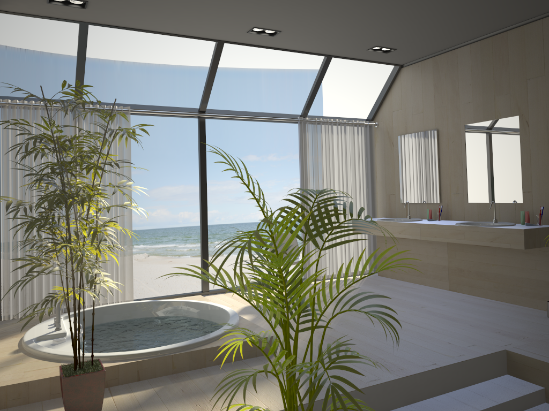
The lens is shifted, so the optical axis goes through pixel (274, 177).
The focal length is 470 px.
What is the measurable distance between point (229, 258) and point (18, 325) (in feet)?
40.2

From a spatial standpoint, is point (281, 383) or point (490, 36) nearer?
point (281, 383)

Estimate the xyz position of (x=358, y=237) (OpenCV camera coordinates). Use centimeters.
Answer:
(113, 82, 637)

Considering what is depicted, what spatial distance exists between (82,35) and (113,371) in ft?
9.99

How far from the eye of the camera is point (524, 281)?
4.51m

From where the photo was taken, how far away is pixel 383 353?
10.9 feet

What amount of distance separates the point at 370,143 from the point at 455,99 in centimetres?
143

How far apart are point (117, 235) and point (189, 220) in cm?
1094

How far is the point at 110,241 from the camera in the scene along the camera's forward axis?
2269 mm

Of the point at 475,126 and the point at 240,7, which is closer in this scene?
the point at 240,7

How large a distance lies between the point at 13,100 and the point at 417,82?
450 centimetres

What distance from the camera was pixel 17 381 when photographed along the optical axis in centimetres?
265

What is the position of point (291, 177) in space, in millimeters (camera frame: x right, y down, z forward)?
(590, 11, 16568)

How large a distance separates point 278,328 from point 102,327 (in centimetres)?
153

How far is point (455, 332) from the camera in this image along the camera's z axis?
375 cm

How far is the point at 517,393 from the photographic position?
3.00 m

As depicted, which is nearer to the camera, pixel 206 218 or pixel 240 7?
pixel 240 7

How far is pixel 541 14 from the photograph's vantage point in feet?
14.6

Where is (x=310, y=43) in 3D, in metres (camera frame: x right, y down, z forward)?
(0.39, -1.45, 5.13)

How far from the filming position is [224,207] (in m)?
16.1

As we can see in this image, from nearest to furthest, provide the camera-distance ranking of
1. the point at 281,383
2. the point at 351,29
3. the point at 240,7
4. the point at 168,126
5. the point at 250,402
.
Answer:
the point at 281,383
the point at 250,402
the point at 240,7
the point at 351,29
the point at 168,126

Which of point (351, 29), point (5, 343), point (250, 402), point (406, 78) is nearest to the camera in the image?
point (250, 402)

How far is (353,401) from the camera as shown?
1447 mm
